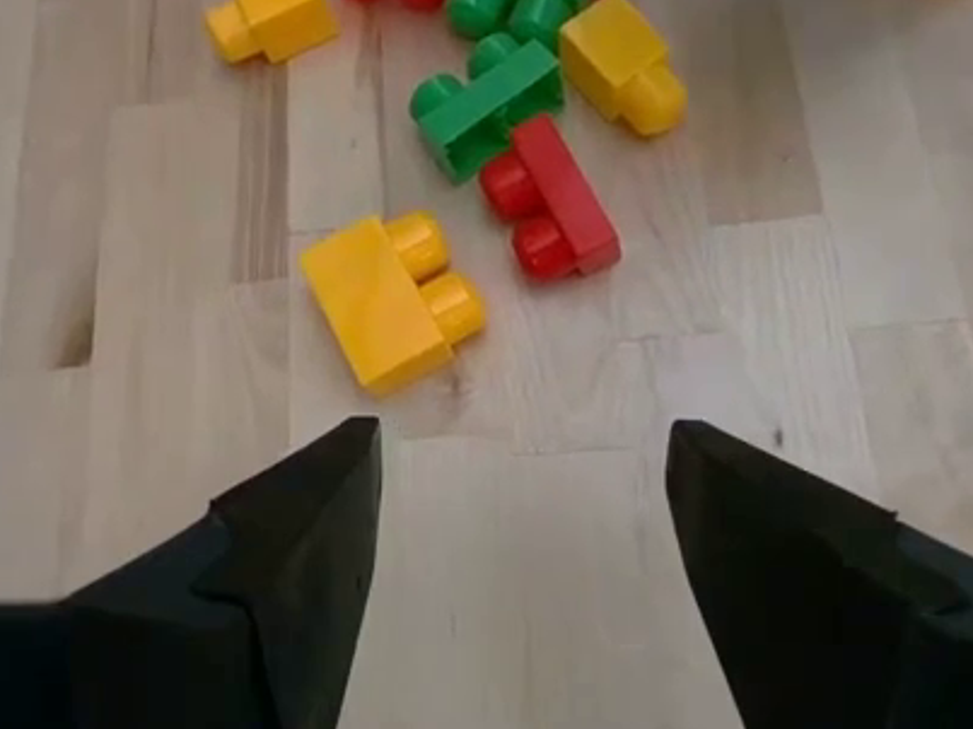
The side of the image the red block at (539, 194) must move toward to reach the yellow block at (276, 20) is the left.
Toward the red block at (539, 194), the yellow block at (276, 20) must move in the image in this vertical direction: down.
